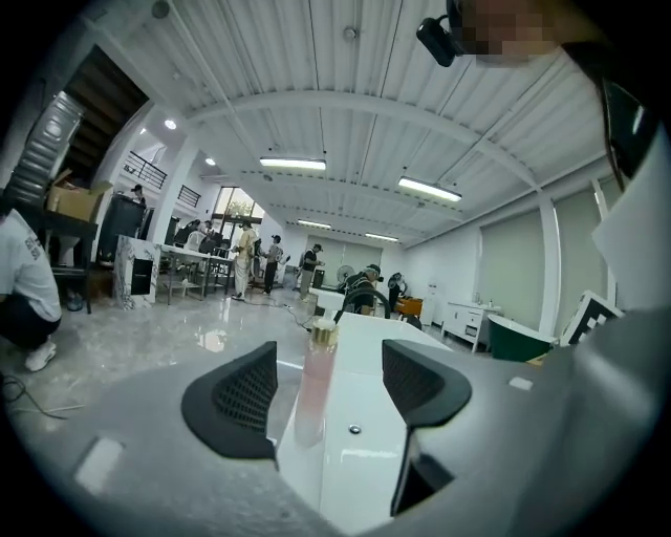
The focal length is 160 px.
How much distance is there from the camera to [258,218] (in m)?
5.37

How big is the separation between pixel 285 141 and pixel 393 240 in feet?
14.57

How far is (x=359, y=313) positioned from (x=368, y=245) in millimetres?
3937

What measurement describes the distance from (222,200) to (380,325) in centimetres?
692.4

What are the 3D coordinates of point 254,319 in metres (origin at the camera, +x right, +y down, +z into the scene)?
(-1.244, 0.847, 2.262)

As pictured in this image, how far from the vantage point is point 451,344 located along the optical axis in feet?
8.15

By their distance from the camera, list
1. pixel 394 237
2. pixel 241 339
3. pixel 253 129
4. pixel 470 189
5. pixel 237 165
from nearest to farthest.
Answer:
pixel 241 339, pixel 253 129, pixel 470 189, pixel 237 165, pixel 394 237

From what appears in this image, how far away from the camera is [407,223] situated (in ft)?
15.83

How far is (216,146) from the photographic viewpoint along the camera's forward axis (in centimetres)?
224.3

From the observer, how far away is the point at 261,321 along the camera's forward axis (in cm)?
224.9

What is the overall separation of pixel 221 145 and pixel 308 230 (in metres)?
3.54

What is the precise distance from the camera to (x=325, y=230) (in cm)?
534.4

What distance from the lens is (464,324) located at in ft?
8.06

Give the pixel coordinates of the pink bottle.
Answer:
(314, 378)

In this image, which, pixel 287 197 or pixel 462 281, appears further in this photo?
pixel 287 197

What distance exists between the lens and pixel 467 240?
336.1 cm

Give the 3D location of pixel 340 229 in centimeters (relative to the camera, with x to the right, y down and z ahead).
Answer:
(21.5, -123.5, 531.4)

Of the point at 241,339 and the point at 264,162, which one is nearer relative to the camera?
the point at 241,339
